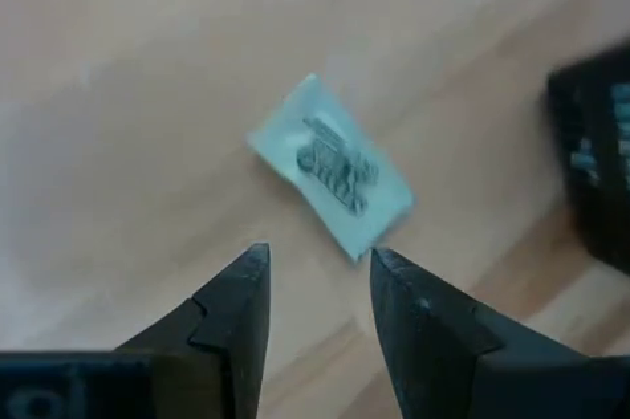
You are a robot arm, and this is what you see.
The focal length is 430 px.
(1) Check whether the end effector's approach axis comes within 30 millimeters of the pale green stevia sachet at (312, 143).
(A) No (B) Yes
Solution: (B) Yes
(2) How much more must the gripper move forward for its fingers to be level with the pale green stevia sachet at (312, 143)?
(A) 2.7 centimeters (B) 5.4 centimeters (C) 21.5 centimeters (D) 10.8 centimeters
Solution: (B) 5.4 centimeters
